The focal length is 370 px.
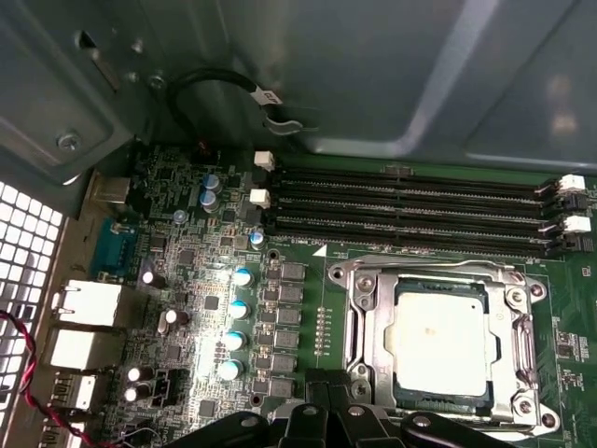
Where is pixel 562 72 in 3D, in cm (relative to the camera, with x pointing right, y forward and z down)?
(9.3, 12.9, -5.5)

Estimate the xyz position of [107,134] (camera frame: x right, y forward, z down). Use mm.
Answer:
(-72, 138, -35)

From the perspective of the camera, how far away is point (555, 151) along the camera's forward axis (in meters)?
0.177

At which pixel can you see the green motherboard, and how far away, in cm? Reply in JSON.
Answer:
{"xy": [298, 308], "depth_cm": 17.3}

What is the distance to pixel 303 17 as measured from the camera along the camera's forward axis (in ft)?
0.398

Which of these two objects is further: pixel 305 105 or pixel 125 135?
pixel 305 105

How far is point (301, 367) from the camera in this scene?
16.7 centimetres

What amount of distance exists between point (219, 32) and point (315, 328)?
12.8 centimetres

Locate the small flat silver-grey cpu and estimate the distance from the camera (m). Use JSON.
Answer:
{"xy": [441, 342], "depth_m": 0.161}

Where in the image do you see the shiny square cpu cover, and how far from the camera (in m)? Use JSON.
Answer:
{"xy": [365, 322], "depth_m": 0.167}

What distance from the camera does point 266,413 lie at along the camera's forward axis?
0.532ft

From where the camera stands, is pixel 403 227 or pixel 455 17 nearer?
pixel 455 17

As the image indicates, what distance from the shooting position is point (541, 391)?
16.1 cm

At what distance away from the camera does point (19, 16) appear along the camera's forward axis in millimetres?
92

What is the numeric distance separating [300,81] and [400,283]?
10.1cm

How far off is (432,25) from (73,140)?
0.127 m

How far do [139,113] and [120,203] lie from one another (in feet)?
0.136

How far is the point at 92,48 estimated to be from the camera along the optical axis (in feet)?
0.381

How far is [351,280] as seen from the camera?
0.174 meters

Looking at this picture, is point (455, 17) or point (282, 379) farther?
point (282, 379)
